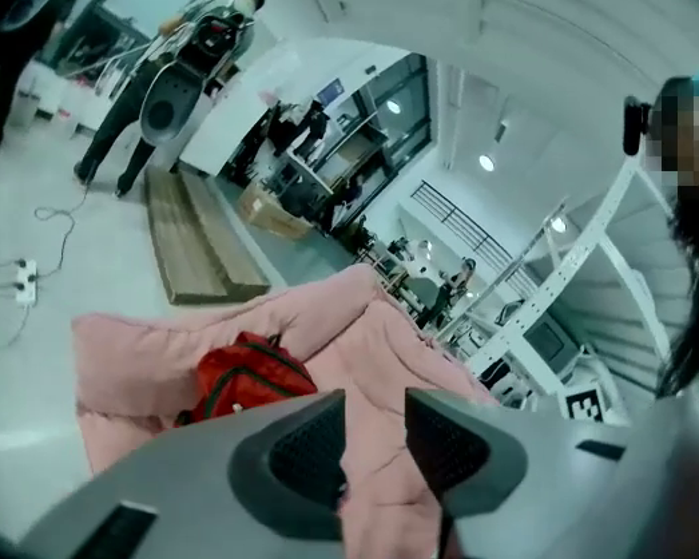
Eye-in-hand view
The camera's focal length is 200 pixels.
| camera depth of pixel x=410, y=296 | 2.43 m |
| 3D distance between pixel x=410, y=296 and pixel x=496, y=119 | 4.45 m |
| estimated depth of pixel x=382, y=159 | 4.63 m |
| Euclidean distance pixel x=265, y=181 to pixel x=382, y=159 | 3.33 m |
| pixel x=265, y=181 camera distance | 2.50 m |
| pixel x=496, y=119 z distance from camera | 3.07 m |
| pixel x=257, y=153 observed depth | 2.32 m |
